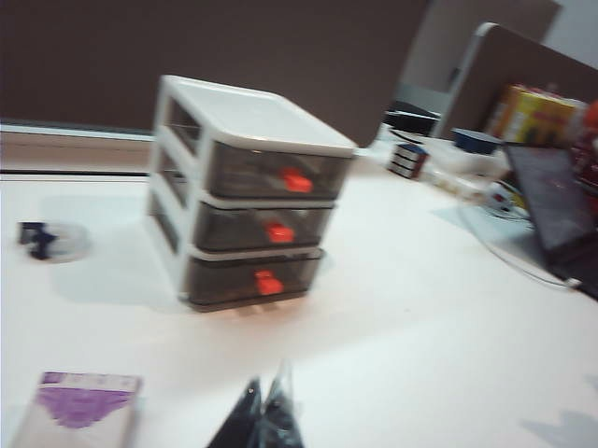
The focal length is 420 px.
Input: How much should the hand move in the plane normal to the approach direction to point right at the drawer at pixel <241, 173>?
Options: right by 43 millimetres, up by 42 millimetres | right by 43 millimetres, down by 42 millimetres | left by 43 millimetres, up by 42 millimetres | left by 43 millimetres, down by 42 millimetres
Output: left by 43 millimetres, down by 42 millimetres
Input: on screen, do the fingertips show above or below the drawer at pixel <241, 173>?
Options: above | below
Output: below
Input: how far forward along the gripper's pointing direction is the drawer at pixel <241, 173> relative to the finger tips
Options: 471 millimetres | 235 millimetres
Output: 235 millimetres
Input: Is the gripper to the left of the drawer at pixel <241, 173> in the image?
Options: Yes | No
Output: No
